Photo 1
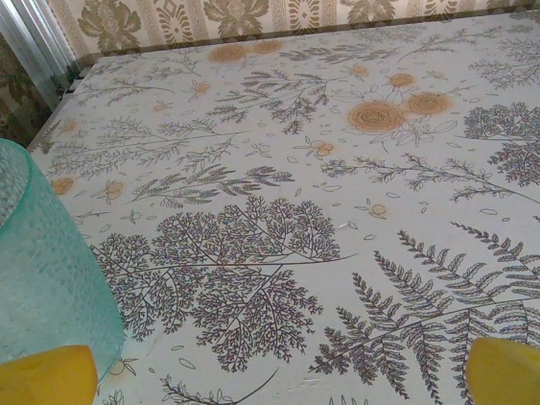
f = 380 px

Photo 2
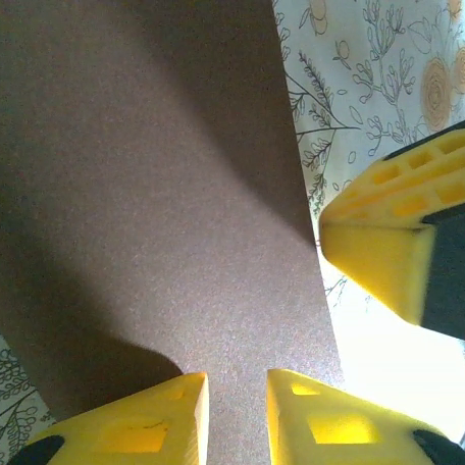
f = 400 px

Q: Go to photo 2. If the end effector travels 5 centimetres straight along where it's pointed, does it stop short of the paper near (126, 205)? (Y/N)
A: N
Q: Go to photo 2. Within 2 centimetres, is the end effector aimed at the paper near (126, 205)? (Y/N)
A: N
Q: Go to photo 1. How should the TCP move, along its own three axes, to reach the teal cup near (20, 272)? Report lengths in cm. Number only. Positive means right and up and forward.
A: (-8.0, +0.8, +2.7)
